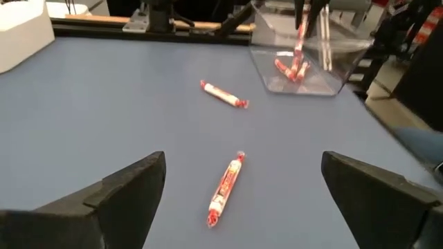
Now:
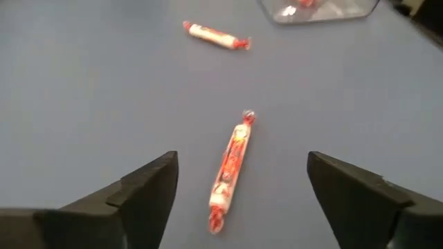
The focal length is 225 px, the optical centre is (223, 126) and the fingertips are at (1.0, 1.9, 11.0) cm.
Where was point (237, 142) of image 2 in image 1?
[231, 171]
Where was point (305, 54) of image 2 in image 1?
[287, 117]
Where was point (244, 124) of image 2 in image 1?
[237, 160]
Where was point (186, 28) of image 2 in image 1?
[202, 85]
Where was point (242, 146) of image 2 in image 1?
[234, 176]
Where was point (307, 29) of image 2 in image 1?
[292, 99]
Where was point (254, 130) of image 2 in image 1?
[244, 166]
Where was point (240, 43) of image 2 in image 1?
[240, 103]
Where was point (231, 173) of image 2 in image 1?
[225, 191]
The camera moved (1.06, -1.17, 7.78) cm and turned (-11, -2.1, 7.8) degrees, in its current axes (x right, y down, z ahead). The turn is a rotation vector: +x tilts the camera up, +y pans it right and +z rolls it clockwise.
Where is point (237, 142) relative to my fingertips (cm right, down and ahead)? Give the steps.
Match in image 1: (231, 171)
Lens distortion: small
Corrected for the turn = (231, 171) rotated by (11, 2.1, -7.8) degrees = (242, 125)
Parallax in y = 125 - 142 = -17 px
Pixels from centre = 125 - 126 = -1 px
Depth = (focal length × move down - pixels from centre × move ahead) / parallax = (225 × (-1.17) - (-1) × 7.78) / (-17) = (-263.25 - (-7.78)) / (-17) = -255.47 / (-17) = 15.0 cm
Right of the camera = (x - centre x) × depth / focal length = (237 - 223) × 15.0 / 225 = 0.9 cm
Down from the camera = (y - centre y) × depth / focal length = (142 - 126) × 15.0 / 225 = 1.1 cm
Offset = (right, down, depth) - fingertips = (0.9, 1.1, 15.0) - (1.0, 1.9, 11.0) = (-0.1, -0.8, 4.0) cm
Between the fingers? no
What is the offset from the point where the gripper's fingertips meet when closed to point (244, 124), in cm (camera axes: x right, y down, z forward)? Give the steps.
Match in image 1: (237, 160)
Lens distortion: small
Corrected for the turn = (237, 160) rotated by (11, 2.1, -7.8) degrees = (247, 114)
Parallax in y = 114 - 124 = -10 px
Pixels from centre = 114 - 126 = -12 px
Depth = (focal length × move down - pixels from centre × move ahead) / parallax = (225 × (-1.17) - (-12) × 7.78) / (-10) = (-263.25 - (-93.36)) / (-10) = -169.89 / (-10) = 17.0 cm
Right of the camera = (x - centre x) × depth / focal length = (244 - 223) × 17.0 / 225 = 1.6 cm
Down from the camera = (y - centre y) × depth / focal length = (124 - 126) × 17.0 / 225 = -0.2 cm
Offset = (right, down, depth) - fingertips = (1.6, -0.2, 17.0) - (1.0, 1.9, 11.0) = (0.6, -2.1, 6.0) cm
Between the fingers? no
